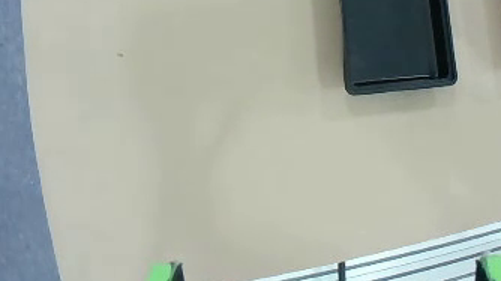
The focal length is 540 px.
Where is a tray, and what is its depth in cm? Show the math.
Position in the image: (398, 44)
Endpoints: (342, 13), (446, 3)
Size in pixels = sqrt((446 - 342)**2 + (13 - 3)**2) = 104 px
Actual size ~ 12.8 cm
Distance from the camera = focal length * actual size / size in pixels = 540 * 12.8 / 104 = 66.5 cm
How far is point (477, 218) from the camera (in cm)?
66.7
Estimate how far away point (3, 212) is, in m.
1.295
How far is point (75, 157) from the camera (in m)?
0.554
